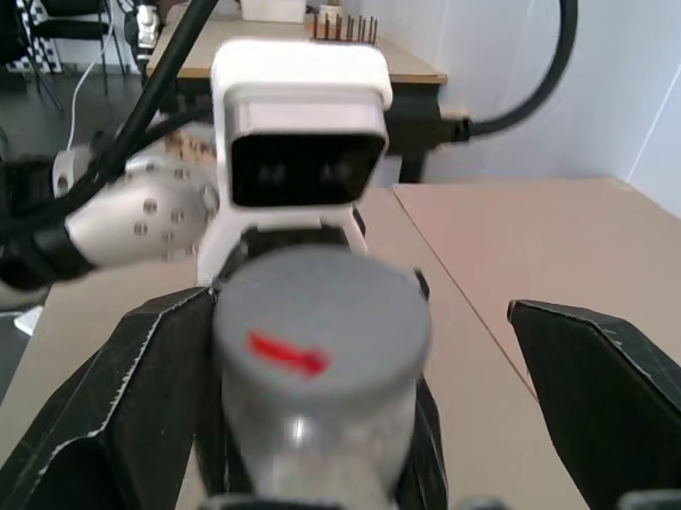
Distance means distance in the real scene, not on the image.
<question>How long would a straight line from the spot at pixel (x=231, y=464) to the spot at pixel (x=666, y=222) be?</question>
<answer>32.2 inches</answer>
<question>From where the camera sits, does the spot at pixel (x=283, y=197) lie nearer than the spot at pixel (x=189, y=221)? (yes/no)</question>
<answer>yes</answer>
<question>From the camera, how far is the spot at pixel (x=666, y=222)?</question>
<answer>28.5 inches</answer>
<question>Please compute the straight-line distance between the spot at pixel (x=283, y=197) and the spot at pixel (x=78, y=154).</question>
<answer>5.0 inches</answer>
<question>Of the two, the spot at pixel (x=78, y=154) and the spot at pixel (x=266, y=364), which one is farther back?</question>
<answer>the spot at pixel (x=78, y=154)</answer>
